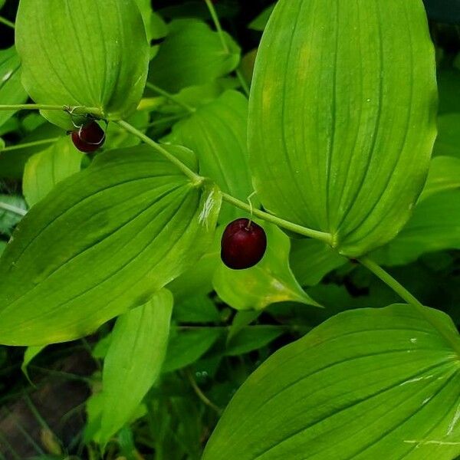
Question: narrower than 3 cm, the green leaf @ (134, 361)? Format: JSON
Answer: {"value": true}

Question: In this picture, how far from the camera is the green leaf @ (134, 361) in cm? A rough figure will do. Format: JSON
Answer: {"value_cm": 27}

